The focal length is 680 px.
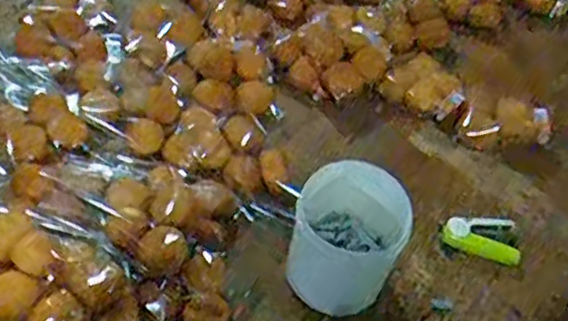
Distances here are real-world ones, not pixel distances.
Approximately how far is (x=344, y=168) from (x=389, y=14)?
0.426m

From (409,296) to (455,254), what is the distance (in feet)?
0.247

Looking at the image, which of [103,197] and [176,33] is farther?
[176,33]

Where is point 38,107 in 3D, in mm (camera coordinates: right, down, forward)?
(-298, -64, 807)

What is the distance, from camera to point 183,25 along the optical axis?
35.55 inches

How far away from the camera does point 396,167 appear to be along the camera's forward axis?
883mm

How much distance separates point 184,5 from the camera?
97.1 cm

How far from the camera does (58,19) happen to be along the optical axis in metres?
0.896

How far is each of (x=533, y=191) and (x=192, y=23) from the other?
0.494 metres

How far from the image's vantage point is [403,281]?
2.479 ft

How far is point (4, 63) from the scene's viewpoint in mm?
839

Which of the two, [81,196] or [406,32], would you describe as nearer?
[81,196]

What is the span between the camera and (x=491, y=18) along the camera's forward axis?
3.553 feet

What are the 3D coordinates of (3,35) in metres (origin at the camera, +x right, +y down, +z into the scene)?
(-0.378, -0.168, 0.894)

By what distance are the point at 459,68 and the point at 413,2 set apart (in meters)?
0.134

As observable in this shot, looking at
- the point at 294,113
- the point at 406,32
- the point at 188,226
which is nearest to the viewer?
the point at 188,226

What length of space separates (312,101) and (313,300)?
0.930 ft

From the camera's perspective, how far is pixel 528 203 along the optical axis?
0.841 m

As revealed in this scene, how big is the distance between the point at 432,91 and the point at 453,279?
266 mm

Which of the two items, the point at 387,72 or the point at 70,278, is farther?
the point at 387,72

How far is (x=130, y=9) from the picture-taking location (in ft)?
3.152

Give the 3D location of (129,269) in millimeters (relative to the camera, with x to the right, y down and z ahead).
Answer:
(-154, 108, 669)

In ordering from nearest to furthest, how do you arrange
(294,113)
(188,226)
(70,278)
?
(70,278)
(188,226)
(294,113)
